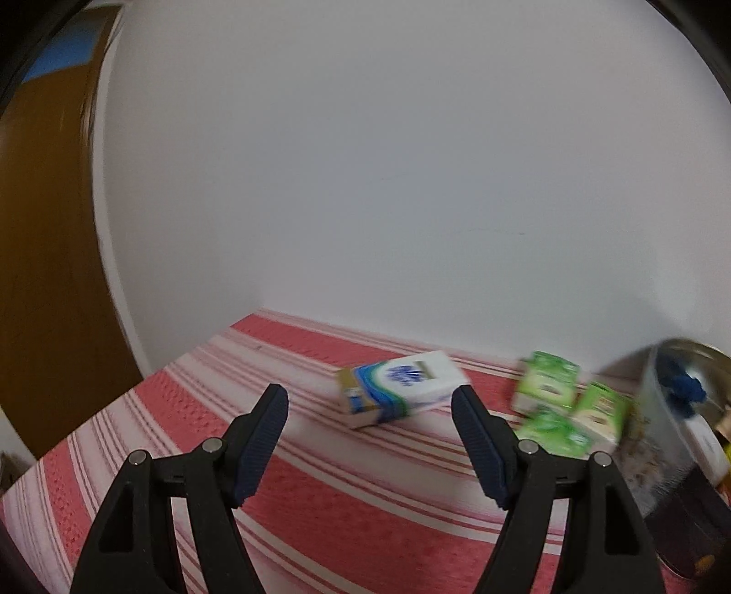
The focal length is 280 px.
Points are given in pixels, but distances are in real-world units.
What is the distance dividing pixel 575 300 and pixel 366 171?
0.279m

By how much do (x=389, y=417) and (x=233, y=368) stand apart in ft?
0.683

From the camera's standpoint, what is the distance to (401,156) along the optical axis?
0.882ft

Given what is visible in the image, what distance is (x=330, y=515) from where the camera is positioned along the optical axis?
0.521 ft

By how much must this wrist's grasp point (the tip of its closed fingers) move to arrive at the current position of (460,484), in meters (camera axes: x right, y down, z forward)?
(0.071, 0.095, 0.043)

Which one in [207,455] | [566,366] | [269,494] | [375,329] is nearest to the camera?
[207,455]

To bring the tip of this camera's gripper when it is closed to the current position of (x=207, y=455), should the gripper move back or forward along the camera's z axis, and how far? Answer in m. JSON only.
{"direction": "back", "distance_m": 0.066}

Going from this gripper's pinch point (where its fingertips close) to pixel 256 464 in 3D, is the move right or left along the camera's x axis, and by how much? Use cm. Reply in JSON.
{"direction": "left", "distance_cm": 3.5}

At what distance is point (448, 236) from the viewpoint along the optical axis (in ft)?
0.965

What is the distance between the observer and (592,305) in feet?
0.802

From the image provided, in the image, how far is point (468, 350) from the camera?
0.339 meters

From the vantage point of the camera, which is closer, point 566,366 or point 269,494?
point 269,494

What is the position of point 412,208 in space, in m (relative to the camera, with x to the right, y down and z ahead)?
(0.052, -0.114, 0.293)

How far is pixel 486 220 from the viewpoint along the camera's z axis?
10.59 inches

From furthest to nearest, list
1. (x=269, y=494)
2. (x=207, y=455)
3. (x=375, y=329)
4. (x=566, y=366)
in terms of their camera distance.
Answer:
(x=375, y=329), (x=566, y=366), (x=269, y=494), (x=207, y=455)

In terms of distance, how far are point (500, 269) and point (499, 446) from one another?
0.255m

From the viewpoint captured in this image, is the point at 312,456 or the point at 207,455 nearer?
the point at 207,455

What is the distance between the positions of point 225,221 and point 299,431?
364 mm

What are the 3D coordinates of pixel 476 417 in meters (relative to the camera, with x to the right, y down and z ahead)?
(0.038, 0.037, 0.087)

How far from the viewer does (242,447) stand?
72 millimetres

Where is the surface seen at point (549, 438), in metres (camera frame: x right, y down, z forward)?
(0.143, 0.099, 0.169)

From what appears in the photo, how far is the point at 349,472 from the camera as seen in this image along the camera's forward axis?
0.194 meters

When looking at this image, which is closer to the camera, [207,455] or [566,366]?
[207,455]

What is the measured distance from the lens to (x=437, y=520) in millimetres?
149

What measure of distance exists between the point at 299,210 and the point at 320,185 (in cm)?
4.9

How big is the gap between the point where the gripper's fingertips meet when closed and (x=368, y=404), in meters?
0.113

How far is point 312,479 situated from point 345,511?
0.129ft
